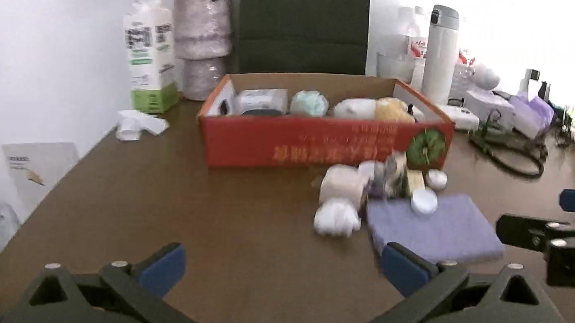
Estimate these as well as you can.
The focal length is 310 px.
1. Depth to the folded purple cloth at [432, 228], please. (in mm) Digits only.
287
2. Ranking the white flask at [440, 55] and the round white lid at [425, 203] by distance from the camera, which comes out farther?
white flask
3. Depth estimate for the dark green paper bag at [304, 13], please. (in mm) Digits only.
533
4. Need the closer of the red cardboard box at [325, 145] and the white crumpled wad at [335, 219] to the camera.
white crumpled wad
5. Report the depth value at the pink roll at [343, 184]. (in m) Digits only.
0.305
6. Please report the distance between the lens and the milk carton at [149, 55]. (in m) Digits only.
0.503
